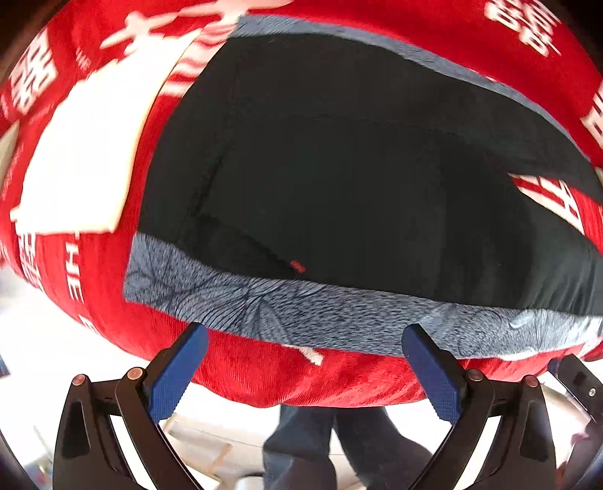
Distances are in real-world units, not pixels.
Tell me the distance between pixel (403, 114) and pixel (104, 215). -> around 292 millimetres
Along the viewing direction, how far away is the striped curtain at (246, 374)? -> striped curtain not visible
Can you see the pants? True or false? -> true
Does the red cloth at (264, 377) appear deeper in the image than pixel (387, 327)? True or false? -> true
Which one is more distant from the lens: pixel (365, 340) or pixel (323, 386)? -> pixel (323, 386)
